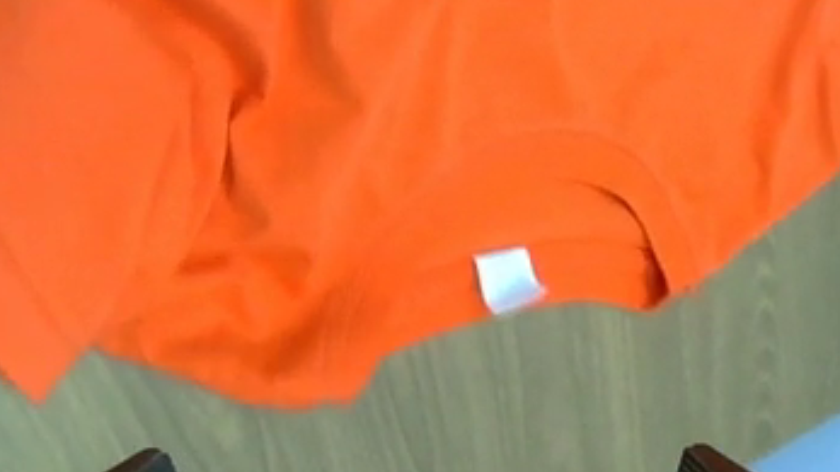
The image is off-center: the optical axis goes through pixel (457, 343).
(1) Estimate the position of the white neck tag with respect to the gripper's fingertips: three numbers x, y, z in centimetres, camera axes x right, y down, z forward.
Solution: (2.8, -4.6, 26.4)
